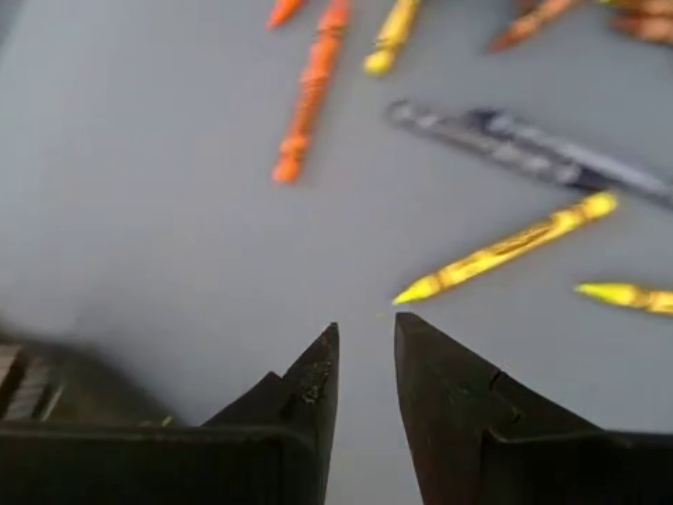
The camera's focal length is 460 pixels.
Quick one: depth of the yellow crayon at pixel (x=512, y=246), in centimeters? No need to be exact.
19 centimeters or so.
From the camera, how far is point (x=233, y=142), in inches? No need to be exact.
Close to 9 inches.
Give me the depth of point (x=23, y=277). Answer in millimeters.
Point (x=23, y=277) sits about 260 millimeters away.
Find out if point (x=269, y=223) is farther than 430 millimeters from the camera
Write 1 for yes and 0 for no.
0
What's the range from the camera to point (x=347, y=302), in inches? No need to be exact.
Approximately 8 inches.
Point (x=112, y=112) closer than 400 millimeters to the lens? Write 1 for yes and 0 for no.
1
